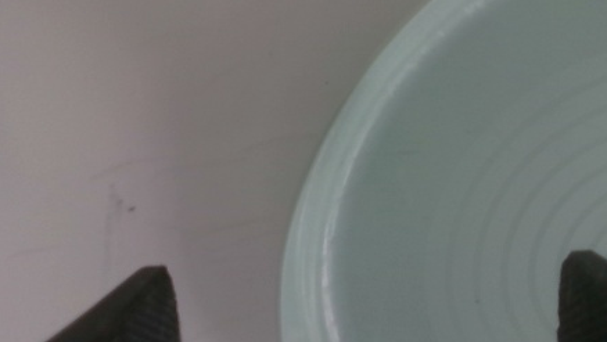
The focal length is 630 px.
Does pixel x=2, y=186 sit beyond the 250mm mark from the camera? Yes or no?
No
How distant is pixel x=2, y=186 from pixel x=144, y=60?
42mm
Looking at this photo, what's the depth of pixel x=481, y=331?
148mm
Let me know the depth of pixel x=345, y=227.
140mm
